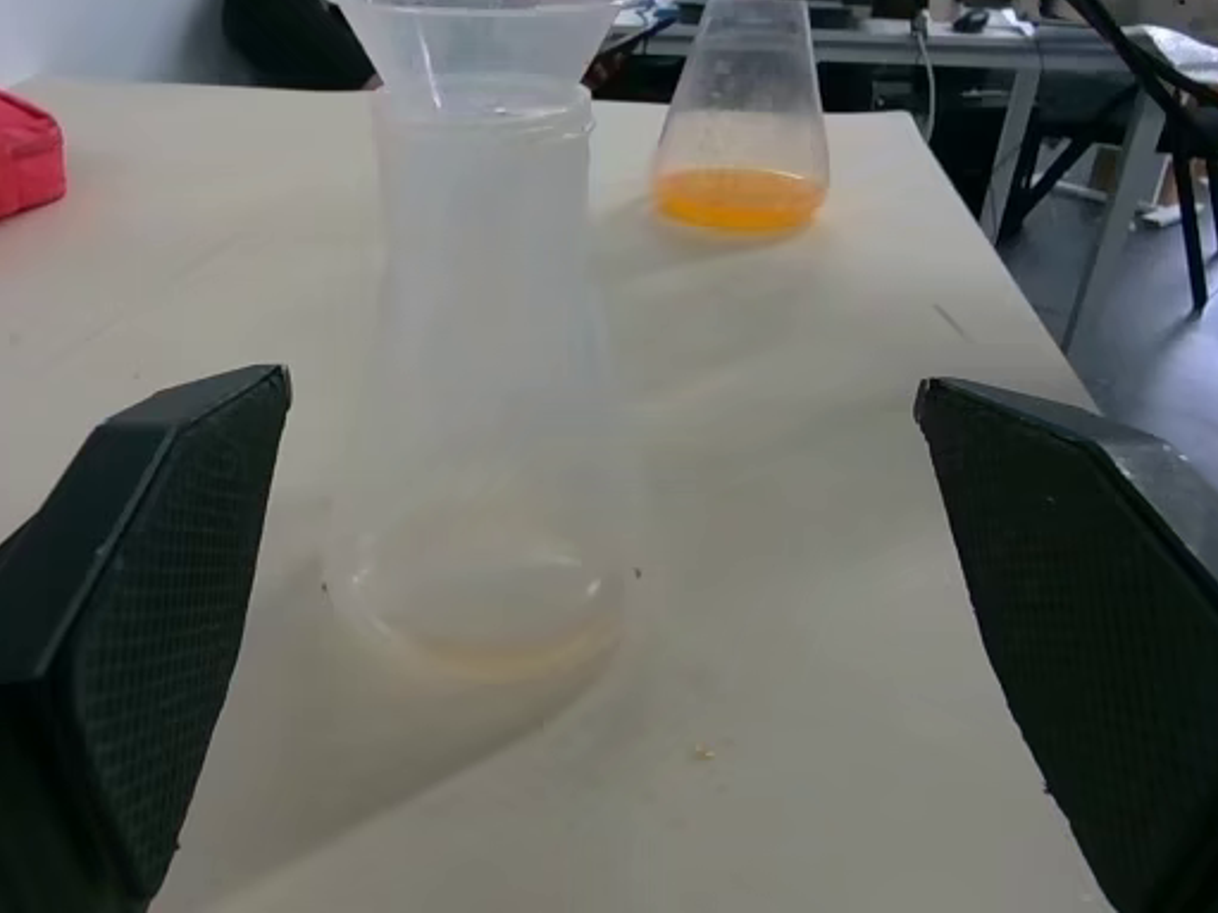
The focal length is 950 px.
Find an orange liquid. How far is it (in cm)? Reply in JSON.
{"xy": [742, 199], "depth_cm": 49.0}
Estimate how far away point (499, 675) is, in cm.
23.3
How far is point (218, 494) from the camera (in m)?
0.079
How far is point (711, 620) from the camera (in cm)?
25.0
